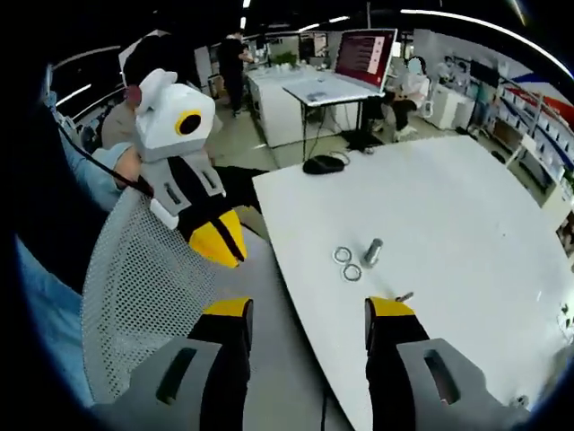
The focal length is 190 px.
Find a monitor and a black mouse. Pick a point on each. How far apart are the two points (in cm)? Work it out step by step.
Monitor: at (363, 58), depth ≈ 47.9 cm
Black mouse: at (319, 165), depth ≈ 48.7 cm
Offset in the image plane ≈ 46.6 cm
Depth offset = 48.7 − 47.9 = 0.8 cm
Distance = √(offset in the image plane² + depth offset²) = √(46.6² + 0.8²) = 46.6 cm
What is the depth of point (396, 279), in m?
0.30
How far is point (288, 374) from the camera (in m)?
0.21
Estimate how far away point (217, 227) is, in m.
0.15
